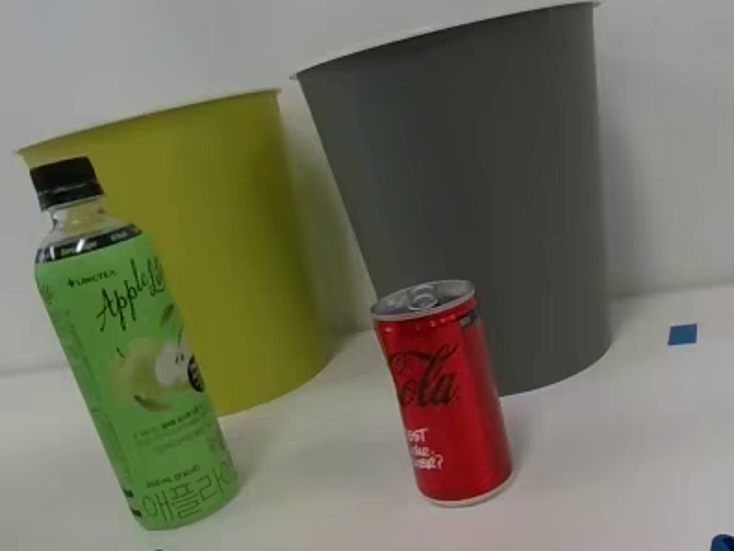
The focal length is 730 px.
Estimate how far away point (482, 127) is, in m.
0.419
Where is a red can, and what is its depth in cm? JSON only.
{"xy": [436, 355], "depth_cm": 33.9}
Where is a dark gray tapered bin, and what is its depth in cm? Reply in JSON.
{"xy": [495, 156], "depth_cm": 42.7}
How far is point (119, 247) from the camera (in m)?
0.374
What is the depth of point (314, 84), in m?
0.442
